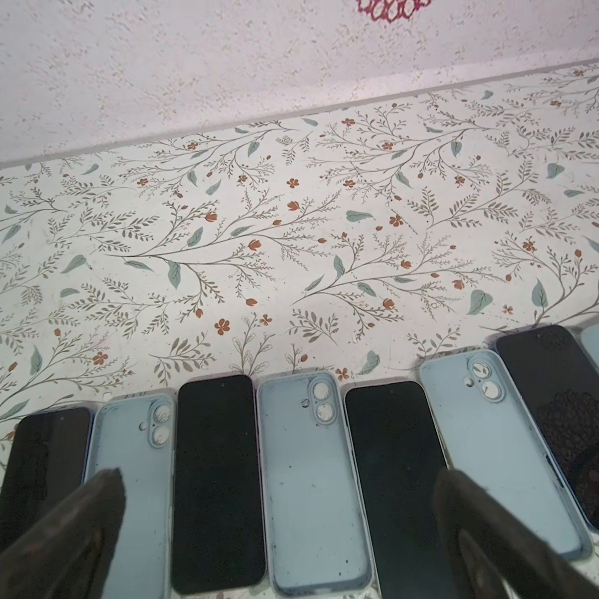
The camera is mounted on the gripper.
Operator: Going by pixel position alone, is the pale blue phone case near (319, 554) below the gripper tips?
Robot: Yes
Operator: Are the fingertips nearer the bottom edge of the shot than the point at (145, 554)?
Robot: No
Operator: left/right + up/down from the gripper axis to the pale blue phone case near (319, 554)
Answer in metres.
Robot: 0.032 metres right; 0.182 metres down
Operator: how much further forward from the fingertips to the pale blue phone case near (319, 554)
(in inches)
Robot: About 3.1 inches
